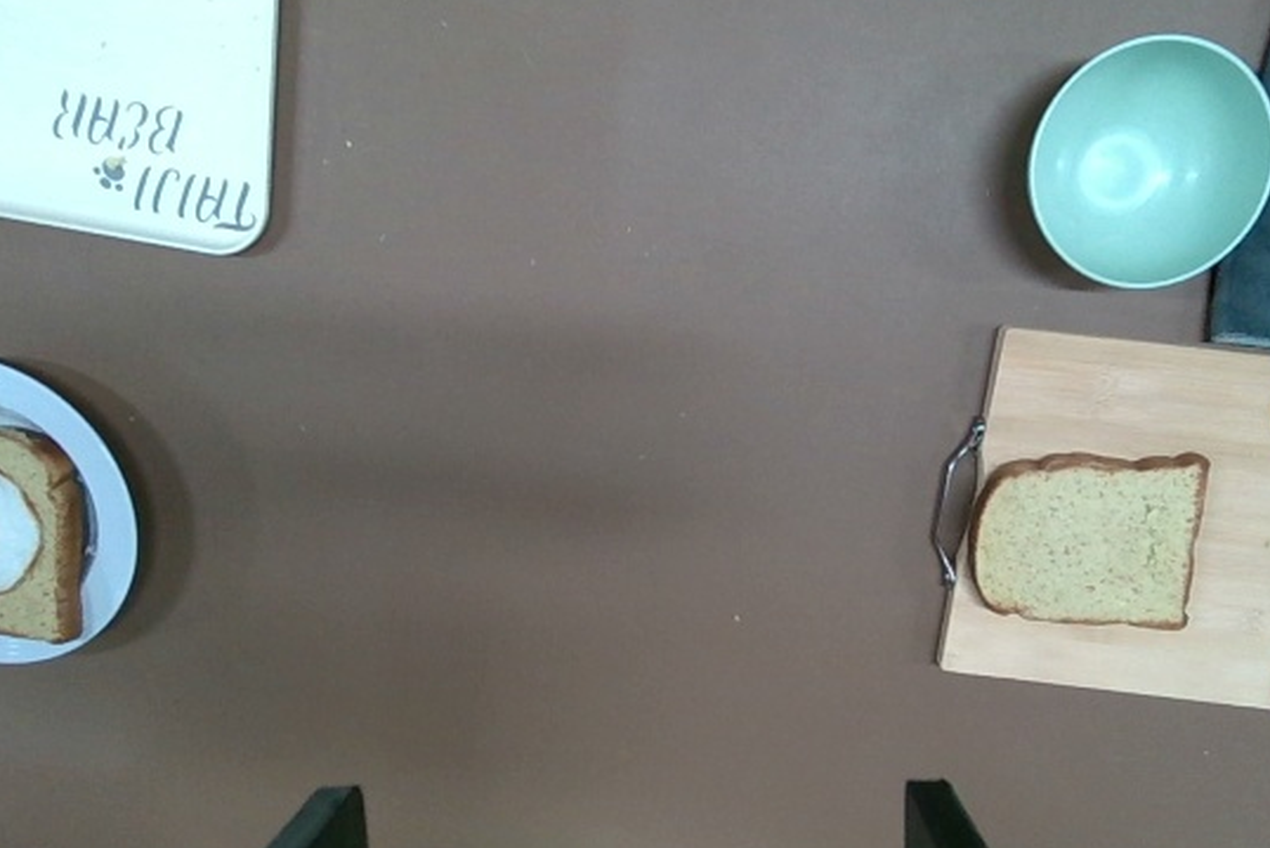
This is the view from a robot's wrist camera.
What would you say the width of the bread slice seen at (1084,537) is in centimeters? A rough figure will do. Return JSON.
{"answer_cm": 15}
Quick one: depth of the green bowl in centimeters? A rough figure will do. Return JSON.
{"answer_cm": 54}
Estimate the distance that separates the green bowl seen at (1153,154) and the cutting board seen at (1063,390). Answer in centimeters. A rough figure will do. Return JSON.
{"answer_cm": 15}
